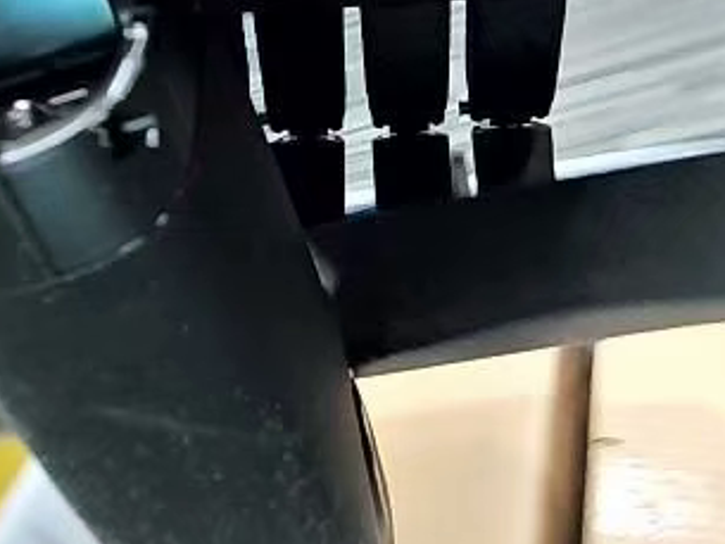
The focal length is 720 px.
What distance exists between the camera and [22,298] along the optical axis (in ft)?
0.20

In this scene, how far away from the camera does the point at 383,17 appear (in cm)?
11.4

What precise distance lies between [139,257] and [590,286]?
2.45 inches

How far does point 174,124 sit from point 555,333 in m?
0.06

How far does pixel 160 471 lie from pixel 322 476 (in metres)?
0.02

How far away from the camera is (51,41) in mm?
56

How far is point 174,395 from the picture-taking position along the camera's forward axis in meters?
0.07

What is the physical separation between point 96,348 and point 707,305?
0.07m

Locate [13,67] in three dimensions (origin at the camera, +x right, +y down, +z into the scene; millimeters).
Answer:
(-29, -17, 57)

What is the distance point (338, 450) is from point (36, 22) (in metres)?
0.06

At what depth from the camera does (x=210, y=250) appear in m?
0.07

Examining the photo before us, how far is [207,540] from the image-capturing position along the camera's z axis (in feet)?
0.28

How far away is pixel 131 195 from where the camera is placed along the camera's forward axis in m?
0.06

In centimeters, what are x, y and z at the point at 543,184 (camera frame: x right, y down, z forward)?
(2.6, -1.3, 10.2)

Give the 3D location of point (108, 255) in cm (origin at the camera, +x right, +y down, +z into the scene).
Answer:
(-2.2, -0.2, 6.0)

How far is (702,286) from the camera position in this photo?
3.76 inches

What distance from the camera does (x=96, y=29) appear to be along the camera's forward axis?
55 mm
